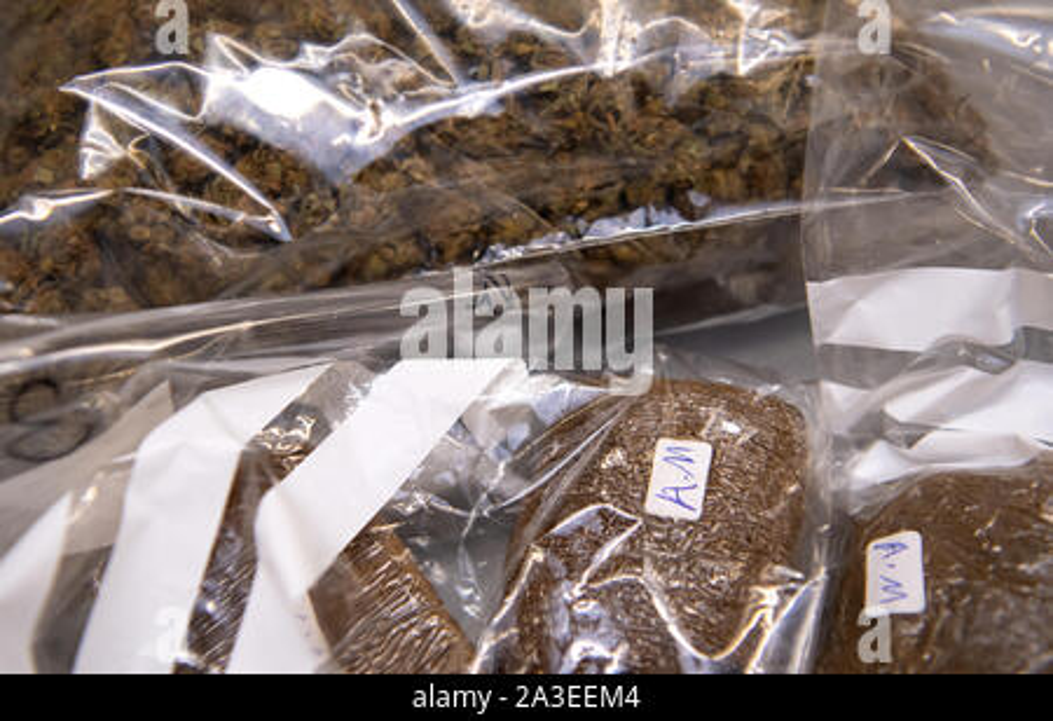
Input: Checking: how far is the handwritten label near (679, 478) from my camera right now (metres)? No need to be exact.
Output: It's roughly 0.41 metres from the lens.
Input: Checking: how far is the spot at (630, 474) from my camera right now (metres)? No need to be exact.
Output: It's roughly 0.42 metres from the lens.
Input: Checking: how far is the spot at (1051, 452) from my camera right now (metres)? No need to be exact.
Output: It's roughly 0.41 metres from the lens.
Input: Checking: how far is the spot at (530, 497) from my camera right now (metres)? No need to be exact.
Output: It's roughly 0.43 metres from the lens.
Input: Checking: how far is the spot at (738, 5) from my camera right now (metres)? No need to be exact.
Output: It's roughly 0.46 metres from the lens.
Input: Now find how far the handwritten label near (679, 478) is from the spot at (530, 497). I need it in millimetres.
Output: ~48 millimetres
